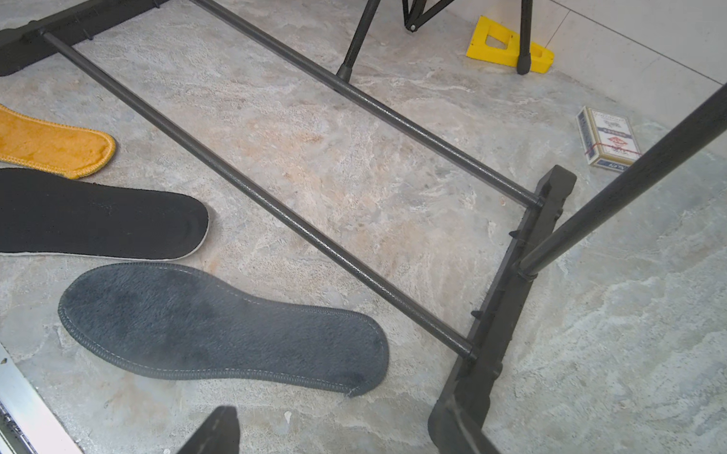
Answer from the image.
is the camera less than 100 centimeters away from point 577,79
Yes
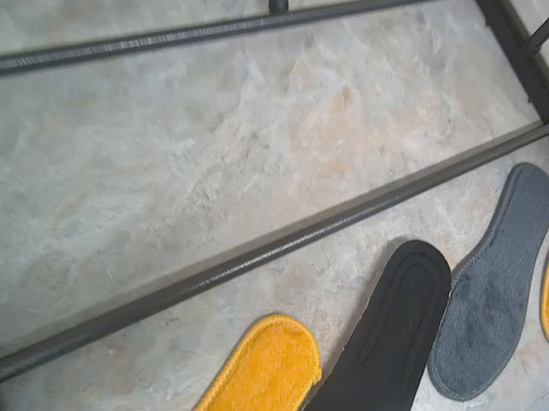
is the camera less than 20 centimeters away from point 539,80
No
